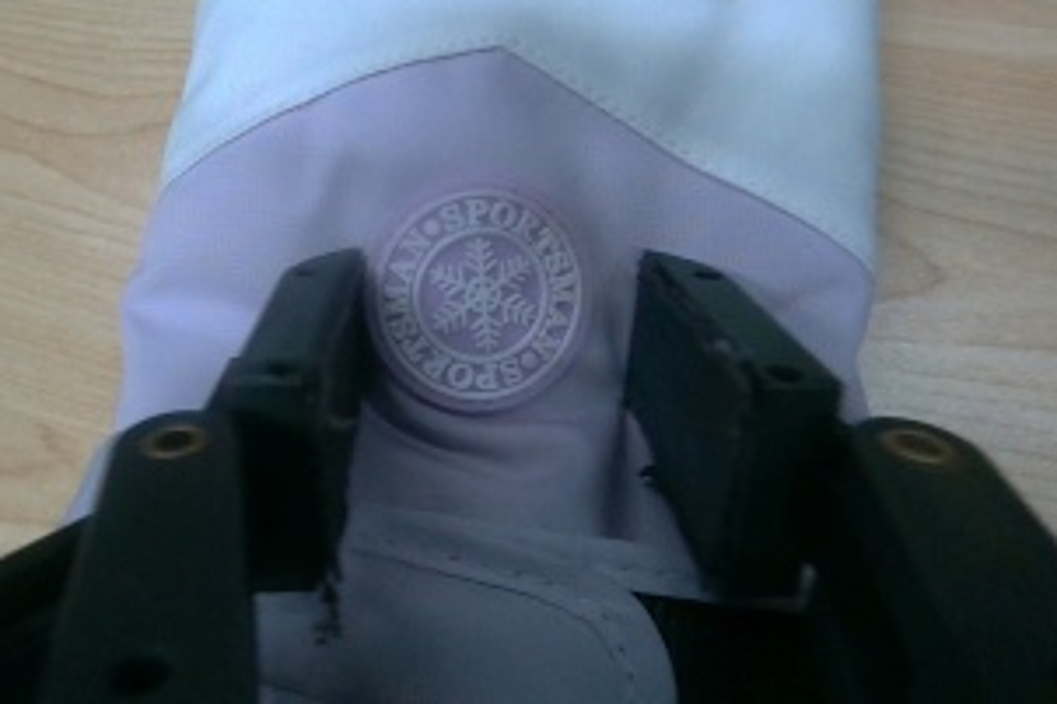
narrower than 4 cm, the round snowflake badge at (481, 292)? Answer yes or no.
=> Yes
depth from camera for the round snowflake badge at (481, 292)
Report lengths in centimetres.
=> 9.6 cm
